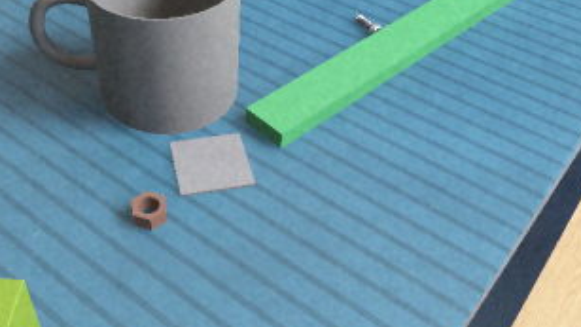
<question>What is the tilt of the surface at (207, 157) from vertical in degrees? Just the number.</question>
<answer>90</answer>
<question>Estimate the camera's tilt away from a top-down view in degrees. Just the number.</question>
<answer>44</answer>
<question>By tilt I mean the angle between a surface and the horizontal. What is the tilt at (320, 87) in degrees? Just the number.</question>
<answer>0</answer>
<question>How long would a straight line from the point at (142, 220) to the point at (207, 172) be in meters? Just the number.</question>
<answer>0.056</answer>
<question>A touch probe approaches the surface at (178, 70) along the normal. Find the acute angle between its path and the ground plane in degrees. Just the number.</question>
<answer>0</answer>
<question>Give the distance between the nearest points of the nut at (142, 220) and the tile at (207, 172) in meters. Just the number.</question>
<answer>0.012</answer>
